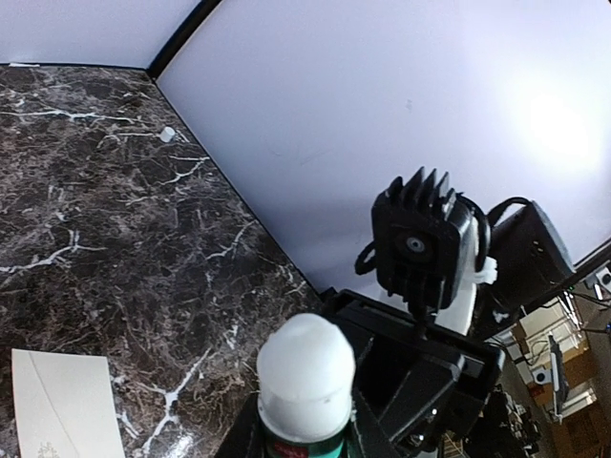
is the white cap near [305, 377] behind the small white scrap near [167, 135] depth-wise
no
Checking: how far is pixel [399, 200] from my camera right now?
0.111 m
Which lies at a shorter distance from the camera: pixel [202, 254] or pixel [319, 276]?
pixel [202, 254]
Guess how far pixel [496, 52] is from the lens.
0.493 m
